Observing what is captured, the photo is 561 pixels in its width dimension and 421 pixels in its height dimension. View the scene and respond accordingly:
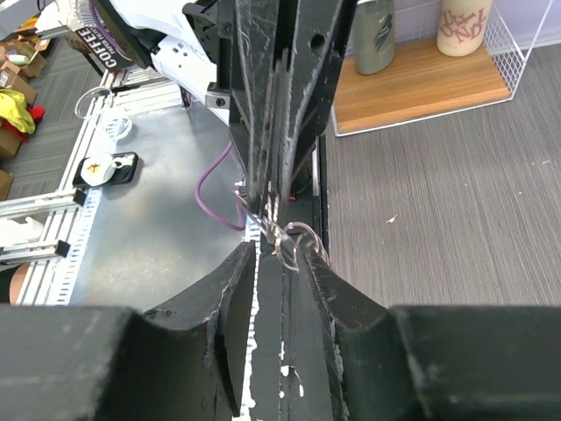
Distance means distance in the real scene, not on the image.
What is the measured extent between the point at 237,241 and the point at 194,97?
15.42 inches

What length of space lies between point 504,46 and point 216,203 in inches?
23.56

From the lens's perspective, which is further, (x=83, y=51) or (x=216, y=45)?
(x=83, y=51)

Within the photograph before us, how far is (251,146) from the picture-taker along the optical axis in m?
0.16

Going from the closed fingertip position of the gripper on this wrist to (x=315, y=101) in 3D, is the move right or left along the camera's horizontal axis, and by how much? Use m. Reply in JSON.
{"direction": "right", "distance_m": 0.021}

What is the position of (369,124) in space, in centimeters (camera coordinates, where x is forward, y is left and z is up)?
(61.9, -15.8, 15.4)

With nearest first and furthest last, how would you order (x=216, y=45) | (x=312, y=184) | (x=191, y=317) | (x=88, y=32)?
(x=191, y=317)
(x=216, y=45)
(x=312, y=184)
(x=88, y=32)

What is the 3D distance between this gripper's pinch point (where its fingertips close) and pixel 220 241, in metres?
0.46

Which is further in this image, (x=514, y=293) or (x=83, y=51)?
(x=83, y=51)

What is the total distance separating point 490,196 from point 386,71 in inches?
12.30

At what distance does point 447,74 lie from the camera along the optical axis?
2.038 feet

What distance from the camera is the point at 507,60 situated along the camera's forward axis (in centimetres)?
60.9

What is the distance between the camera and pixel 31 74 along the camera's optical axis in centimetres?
256.3

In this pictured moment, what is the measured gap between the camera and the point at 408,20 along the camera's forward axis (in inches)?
25.36

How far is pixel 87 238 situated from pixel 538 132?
824mm

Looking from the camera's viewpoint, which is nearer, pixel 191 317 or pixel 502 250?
pixel 191 317

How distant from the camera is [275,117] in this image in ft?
0.51

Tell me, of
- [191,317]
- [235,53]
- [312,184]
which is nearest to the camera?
[191,317]

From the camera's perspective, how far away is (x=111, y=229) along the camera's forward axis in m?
0.67

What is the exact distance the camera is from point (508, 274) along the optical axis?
45.5 cm

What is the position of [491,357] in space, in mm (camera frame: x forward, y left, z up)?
(32, -20, -14)

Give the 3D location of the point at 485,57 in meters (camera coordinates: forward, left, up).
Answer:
(0.615, -0.368, 0.276)

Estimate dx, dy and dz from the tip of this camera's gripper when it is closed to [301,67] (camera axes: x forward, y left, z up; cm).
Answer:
(0.7, -1.2, 8.3)

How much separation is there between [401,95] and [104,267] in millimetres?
632

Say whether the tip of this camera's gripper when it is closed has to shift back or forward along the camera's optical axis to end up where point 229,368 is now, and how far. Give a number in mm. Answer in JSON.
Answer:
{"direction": "back", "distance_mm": 72}

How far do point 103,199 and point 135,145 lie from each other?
0.14 m

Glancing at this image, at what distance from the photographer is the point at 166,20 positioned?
36.4 centimetres
